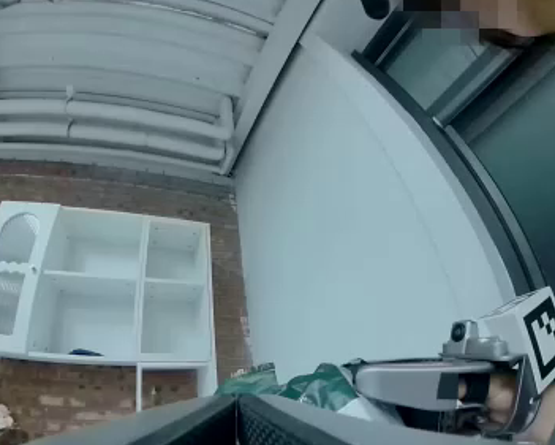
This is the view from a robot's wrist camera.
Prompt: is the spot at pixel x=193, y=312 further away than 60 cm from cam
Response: yep

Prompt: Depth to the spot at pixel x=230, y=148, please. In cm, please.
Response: 158.5 cm

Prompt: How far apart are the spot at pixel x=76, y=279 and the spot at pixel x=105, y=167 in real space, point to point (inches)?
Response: 39.4 in

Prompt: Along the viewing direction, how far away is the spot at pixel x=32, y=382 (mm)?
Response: 536 mm

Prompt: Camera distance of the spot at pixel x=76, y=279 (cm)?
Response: 71.2 cm

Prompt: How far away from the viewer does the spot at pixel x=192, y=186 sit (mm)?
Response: 1670 mm

